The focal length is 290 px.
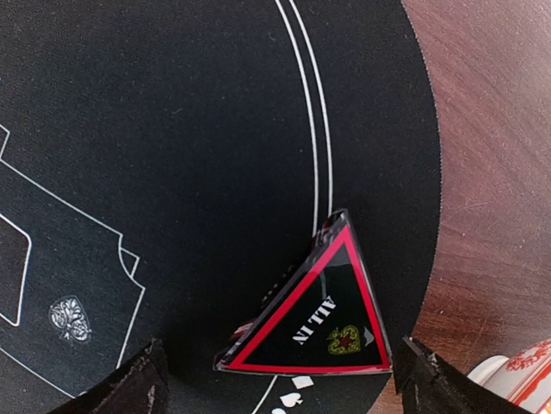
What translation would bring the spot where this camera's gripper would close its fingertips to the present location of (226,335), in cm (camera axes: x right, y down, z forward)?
(-2.0, -0.9, 0.3)

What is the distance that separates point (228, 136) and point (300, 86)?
2.9cm

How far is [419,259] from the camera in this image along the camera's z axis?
4.05 inches

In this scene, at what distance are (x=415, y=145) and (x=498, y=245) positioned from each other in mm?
69

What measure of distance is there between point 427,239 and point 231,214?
2.91 inches

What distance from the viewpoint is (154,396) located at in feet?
0.25

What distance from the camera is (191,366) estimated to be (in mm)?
95

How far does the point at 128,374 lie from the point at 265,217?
2.55 inches

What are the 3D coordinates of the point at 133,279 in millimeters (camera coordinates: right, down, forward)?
(-50, 25, 89)

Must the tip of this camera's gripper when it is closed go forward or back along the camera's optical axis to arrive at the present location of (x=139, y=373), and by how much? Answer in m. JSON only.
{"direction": "back", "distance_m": 0.023}

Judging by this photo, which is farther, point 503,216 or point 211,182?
point 503,216

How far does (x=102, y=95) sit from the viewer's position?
0.08 metres

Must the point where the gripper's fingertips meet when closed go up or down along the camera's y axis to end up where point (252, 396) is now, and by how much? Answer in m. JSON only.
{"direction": "down", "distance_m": 0.021}

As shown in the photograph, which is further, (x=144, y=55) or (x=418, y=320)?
(x=418, y=320)

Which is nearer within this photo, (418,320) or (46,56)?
(46,56)

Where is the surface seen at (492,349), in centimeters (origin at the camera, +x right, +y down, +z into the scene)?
(11.8, 8.0, 11.8)

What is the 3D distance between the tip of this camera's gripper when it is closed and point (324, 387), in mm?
28

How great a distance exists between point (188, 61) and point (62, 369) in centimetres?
13.4

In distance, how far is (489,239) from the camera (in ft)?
0.36

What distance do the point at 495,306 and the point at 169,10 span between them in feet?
0.64

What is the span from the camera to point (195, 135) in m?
0.09

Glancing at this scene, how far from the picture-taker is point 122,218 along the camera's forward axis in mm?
87

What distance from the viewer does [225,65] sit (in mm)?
88

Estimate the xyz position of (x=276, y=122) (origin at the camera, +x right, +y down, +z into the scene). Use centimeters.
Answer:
(-0.1, -2.6, 9.2)

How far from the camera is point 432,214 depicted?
0.10 metres
